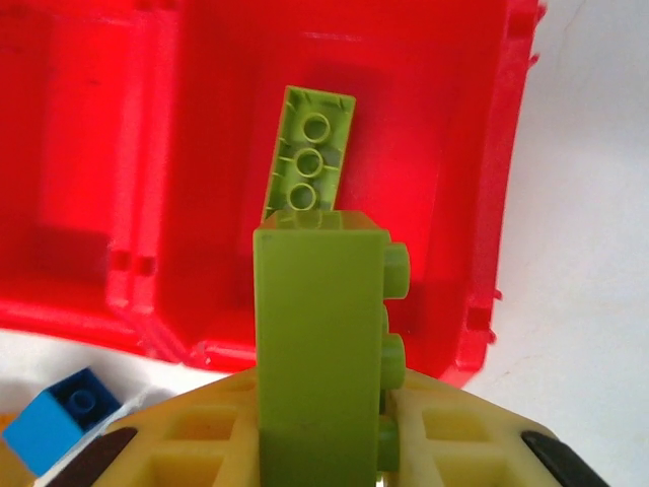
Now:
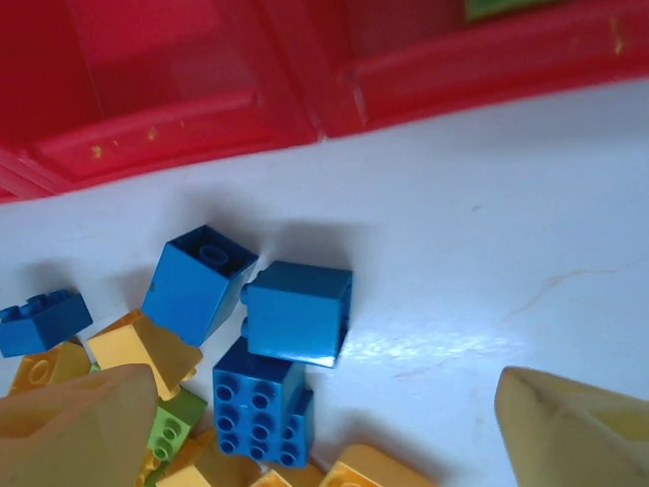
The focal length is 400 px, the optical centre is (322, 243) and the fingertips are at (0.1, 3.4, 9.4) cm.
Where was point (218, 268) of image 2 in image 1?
[81, 418]
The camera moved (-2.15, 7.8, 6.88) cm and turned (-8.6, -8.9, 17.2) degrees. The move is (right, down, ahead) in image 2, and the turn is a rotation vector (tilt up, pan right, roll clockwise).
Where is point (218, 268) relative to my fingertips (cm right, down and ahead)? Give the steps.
In image 1: (81, 418)
Lens distortion: small
With the camera's turn undone = (81, 418) rotated by (8.6, 8.9, -17.2) degrees = (214, 389)
Parallax in y = 389 - 268 = 121 px
Pixels from centre = 389 - 243 = 146 px
Depth = (focal length · move down - pixels from centre · move ahead) / parallax = (400 · 7.8 - 146 · 6.88) / 121 = (3120 - 1004.48) / 121 = 2115.52 / 121 = 17.5 cm
Right of the camera = (x - centre x) · depth / focal length = (218 - 322) · 17.5 / 400 = -4.5 cm
Down from the camera = (y - centre y) · depth / focal length = (268 - 243) · 17.5 / 400 = 1.1 cm
Offset = (right, down, depth) - fingertips = (-4.5, 1.1, 17.5) - (0.1, 3.4, 9.4) = (-4.6, -2.3, 8.1) cm
Between the fingers? no
